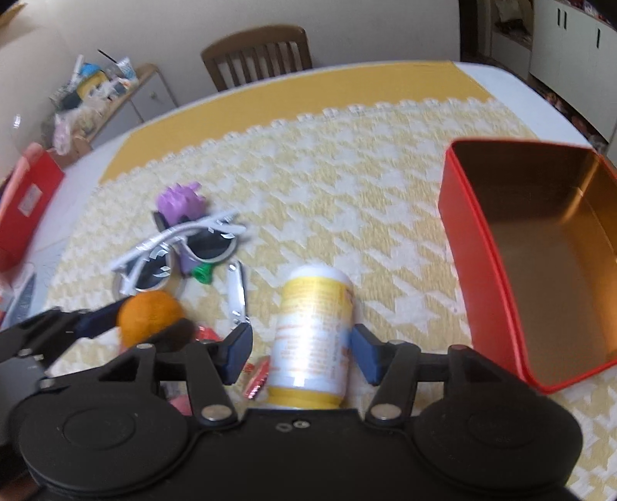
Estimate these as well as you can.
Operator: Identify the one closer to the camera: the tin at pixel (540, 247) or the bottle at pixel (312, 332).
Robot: That's the bottle.
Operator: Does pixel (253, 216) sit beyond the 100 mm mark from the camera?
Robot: yes
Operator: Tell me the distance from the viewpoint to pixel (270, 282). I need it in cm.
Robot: Around 22.6 cm.
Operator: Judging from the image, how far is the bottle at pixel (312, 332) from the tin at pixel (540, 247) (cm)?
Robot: Around 20.6 cm.
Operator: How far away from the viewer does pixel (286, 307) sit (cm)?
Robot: That's 16.3 cm.
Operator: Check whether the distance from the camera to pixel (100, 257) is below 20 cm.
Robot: no
